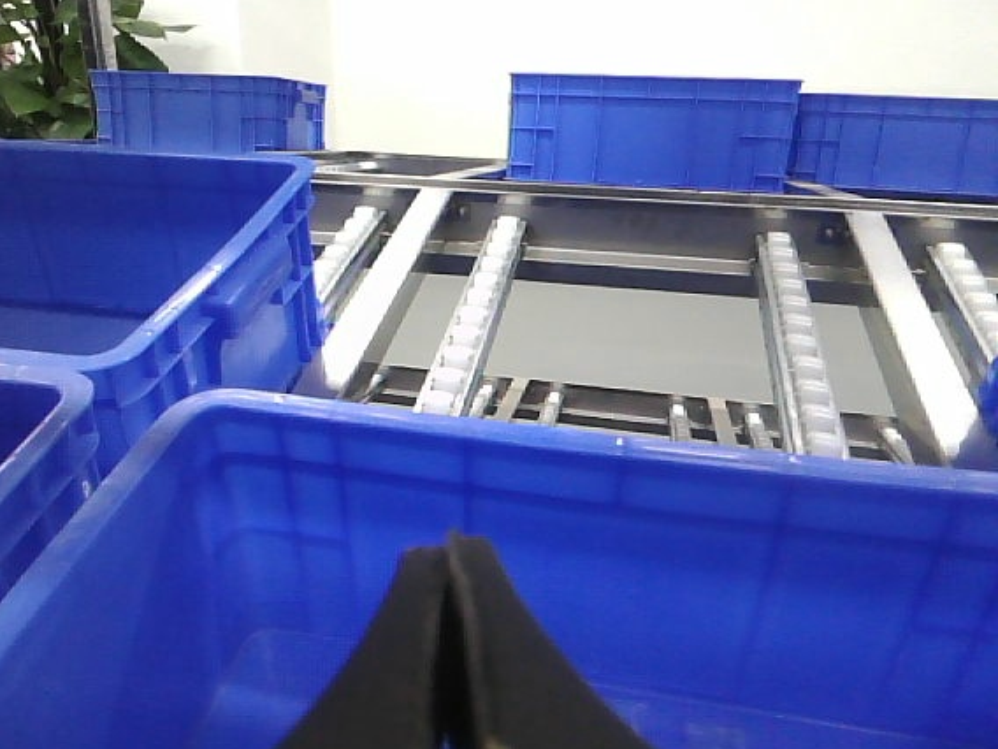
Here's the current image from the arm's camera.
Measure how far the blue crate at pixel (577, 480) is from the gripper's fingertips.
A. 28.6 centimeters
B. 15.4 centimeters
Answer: A
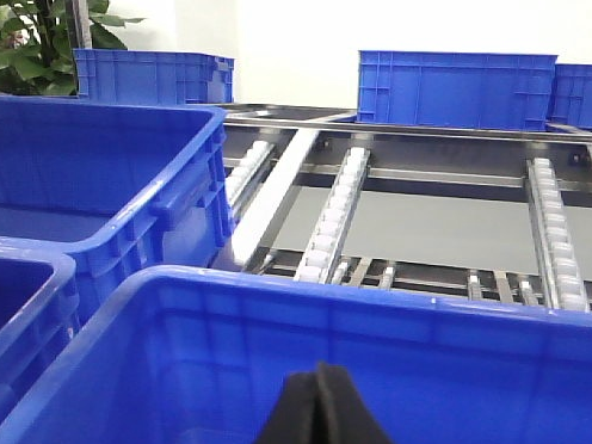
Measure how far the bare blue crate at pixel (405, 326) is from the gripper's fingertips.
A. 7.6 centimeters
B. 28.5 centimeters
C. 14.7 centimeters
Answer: B
